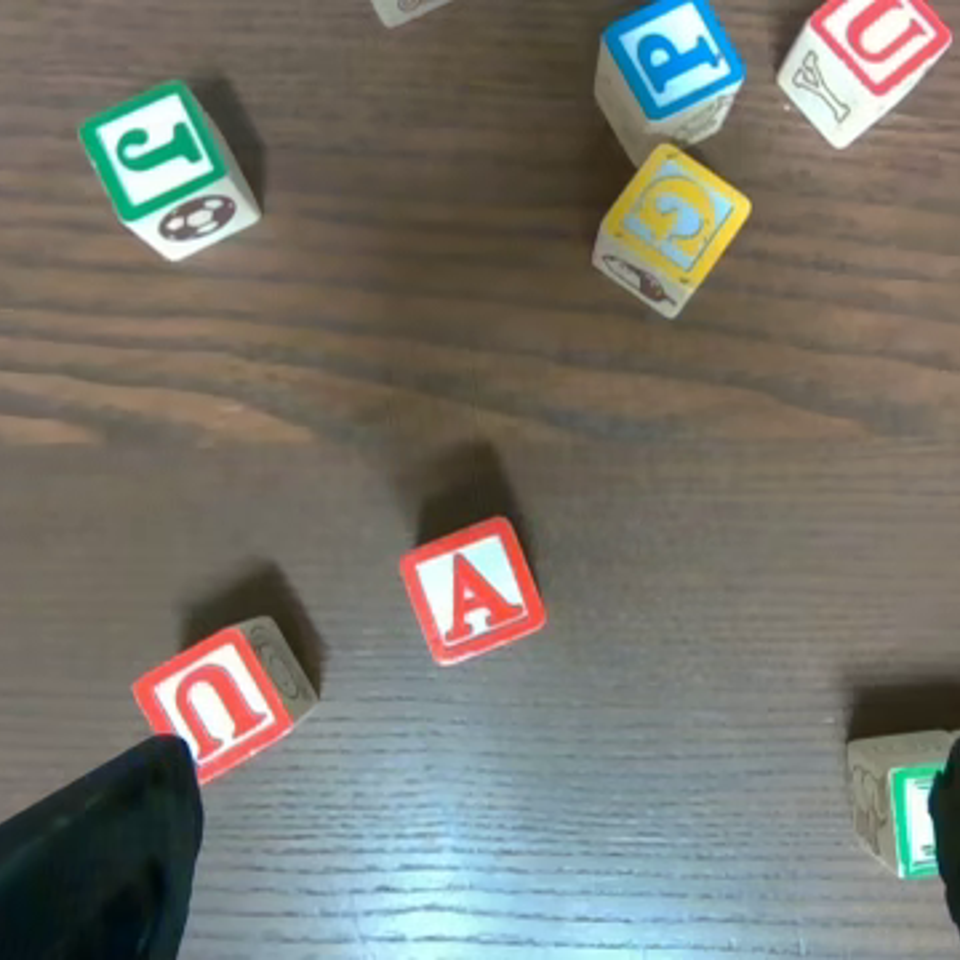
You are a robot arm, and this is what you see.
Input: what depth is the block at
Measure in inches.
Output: 8.6
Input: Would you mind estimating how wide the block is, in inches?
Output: 1.2
